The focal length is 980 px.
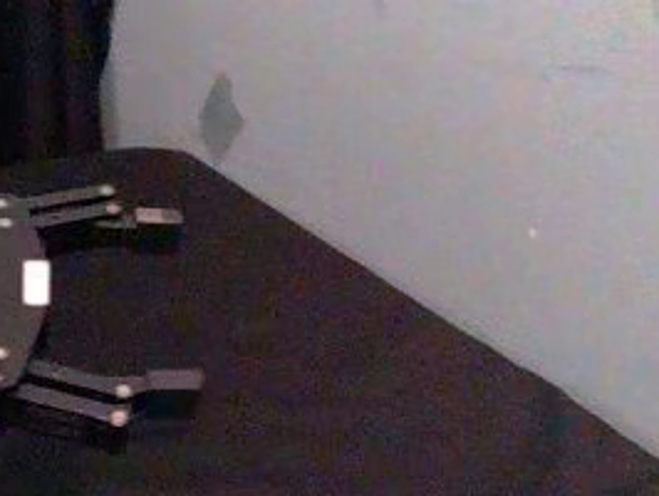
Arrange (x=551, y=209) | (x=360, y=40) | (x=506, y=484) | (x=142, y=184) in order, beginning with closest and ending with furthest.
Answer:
1. (x=506, y=484)
2. (x=551, y=209)
3. (x=360, y=40)
4. (x=142, y=184)

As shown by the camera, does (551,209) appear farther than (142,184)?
No

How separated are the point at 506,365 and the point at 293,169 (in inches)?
9.42

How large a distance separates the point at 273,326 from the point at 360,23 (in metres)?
0.198

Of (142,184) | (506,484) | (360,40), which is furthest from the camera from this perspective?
(142,184)

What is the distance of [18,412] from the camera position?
0.992ft

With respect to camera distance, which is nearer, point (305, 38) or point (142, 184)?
point (305, 38)

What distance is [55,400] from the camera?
29.7cm

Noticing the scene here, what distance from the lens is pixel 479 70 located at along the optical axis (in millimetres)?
542

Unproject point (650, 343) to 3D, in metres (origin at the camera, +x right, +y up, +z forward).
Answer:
(0.152, -0.046, 0.485)

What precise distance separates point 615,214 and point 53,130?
61.1 cm

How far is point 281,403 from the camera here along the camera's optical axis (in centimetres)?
50.0

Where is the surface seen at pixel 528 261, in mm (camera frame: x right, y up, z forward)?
(106, -8, 540)

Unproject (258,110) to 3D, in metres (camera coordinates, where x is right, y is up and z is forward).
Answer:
(-0.054, 0.103, 0.735)

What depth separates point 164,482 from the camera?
0.436 metres

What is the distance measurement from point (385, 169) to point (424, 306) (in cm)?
8.9

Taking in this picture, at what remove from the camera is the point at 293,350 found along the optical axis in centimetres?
55.0

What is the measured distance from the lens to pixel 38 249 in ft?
1.095

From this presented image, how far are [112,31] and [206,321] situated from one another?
1.468ft

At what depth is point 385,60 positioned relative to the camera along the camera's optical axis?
605mm

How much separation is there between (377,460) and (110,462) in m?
0.126

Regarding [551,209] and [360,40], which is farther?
[360,40]

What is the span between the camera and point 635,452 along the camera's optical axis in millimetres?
484
